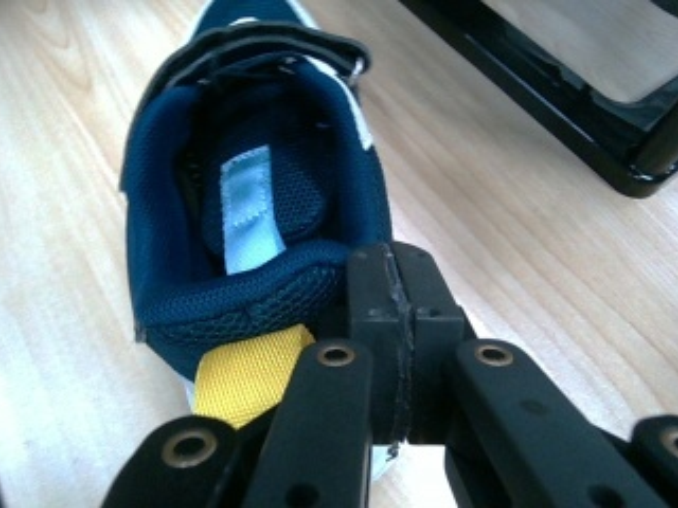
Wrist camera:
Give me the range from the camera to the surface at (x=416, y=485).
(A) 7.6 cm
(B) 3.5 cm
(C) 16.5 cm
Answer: C
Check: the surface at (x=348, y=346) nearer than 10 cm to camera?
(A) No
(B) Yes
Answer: B
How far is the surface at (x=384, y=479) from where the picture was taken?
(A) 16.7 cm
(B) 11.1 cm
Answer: A
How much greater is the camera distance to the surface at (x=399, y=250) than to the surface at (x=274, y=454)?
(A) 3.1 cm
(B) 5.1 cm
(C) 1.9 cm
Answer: B
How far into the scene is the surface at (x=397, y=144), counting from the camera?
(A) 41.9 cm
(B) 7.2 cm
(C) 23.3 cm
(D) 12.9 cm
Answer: C
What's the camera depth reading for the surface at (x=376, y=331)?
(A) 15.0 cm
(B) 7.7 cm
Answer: B
